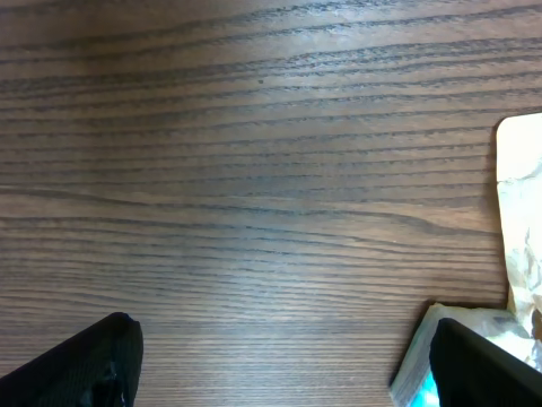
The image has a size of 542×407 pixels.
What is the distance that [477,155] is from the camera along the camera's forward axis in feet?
0.533

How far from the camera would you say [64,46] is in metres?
0.133

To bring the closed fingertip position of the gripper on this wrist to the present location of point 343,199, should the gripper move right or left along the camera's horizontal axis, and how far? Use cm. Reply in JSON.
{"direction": "right", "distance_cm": 3.1}

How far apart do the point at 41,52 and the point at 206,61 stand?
0.191ft

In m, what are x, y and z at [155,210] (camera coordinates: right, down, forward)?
(-0.051, 0.003, 0.163)

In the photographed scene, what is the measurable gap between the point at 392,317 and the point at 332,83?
132 mm

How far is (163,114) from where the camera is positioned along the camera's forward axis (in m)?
0.145

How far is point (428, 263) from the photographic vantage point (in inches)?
7.39

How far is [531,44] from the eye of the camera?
143 millimetres

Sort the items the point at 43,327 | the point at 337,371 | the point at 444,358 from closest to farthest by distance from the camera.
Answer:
the point at 444,358 → the point at 43,327 → the point at 337,371

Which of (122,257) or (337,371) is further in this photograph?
(337,371)

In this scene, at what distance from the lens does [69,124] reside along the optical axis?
5.69 inches

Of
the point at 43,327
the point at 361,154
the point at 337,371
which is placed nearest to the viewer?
the point at 361,154

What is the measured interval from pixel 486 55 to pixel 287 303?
0.474ft

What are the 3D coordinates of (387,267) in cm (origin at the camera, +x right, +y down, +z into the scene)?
(6.0, 3.3, 18.7)

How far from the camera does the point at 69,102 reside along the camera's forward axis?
0.462ft

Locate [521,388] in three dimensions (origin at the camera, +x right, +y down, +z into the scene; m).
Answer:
(0.043, 0.032, 0.061)

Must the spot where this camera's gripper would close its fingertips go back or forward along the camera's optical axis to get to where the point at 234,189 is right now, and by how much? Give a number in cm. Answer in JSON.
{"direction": "forward", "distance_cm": 6.6}

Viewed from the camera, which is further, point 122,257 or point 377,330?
point 377,330

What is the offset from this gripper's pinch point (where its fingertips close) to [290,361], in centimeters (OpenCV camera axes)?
(0.9, 5.7, 11.6)

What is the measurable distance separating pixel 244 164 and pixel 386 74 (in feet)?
0.224

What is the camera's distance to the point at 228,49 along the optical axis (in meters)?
0.137

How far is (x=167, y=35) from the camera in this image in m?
0.133

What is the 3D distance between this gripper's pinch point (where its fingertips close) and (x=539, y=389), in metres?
0.056

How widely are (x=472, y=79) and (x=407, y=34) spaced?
35mm

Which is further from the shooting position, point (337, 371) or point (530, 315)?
point (337, 371)
